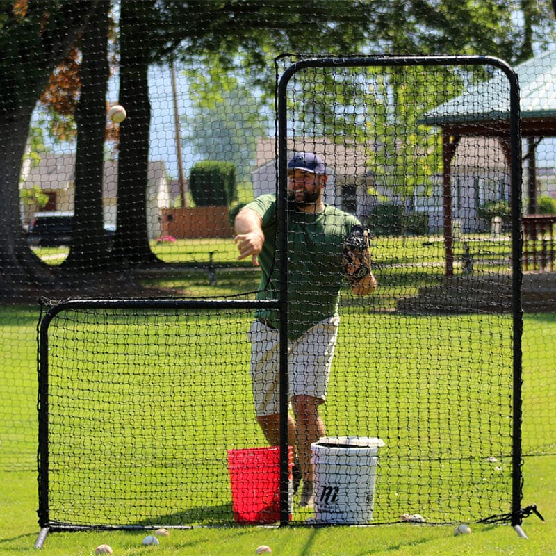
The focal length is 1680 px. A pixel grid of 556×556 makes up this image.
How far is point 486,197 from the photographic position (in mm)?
11281

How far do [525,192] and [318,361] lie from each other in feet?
76.7

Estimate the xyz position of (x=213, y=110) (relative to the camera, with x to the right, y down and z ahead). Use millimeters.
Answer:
(-1222, -3144, 31516)

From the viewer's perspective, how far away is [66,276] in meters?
30.0

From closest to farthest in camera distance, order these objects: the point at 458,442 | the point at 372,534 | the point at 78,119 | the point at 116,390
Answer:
the point at 372,534
the point at 458,442
the point at 116,390
the point at 78,119

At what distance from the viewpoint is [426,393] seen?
15.1m

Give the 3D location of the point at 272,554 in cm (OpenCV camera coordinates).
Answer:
(-3, 129, 781)

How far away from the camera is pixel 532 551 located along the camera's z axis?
25.4ft

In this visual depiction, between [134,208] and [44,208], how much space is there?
13.3 meters

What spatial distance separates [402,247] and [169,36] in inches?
660

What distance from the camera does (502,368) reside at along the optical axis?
17.9 metres

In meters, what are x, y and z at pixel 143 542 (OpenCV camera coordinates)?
(-0.65, 1.28, 8.13)

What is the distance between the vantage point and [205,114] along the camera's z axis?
88.5ft

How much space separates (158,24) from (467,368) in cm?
1085

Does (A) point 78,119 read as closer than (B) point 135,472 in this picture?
No

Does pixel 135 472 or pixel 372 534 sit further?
pixel 135 472

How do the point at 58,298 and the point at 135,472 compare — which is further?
the point at 58,298

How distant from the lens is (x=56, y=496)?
9.86 metres

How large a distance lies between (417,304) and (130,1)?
1114 centimetres

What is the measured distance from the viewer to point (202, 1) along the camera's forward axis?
30.0 m

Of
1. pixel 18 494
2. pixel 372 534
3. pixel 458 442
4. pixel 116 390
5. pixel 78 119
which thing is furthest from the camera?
pixel 78 119

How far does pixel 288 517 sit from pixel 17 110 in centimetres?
1819

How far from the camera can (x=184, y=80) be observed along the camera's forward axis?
80.2 ft
